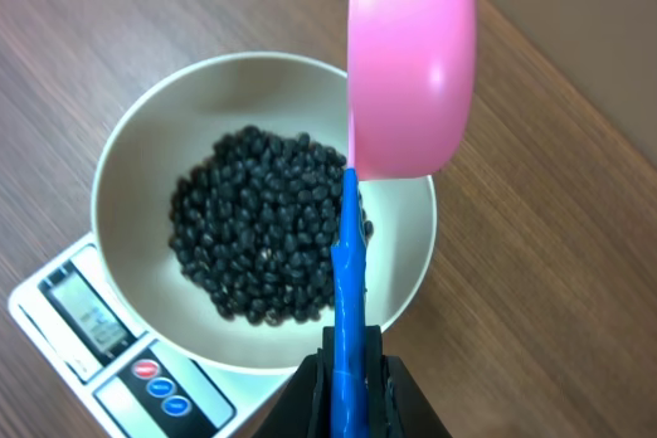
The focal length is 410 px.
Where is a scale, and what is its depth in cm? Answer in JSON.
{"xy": [170, 404], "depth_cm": 24.2}
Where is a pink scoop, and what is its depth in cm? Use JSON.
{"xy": [410, 35], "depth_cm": 11.1}
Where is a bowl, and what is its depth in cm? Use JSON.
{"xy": [278, 92], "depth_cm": 24.8}
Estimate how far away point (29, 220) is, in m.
0.273
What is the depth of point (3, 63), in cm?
29.8
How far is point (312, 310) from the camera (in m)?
0.244
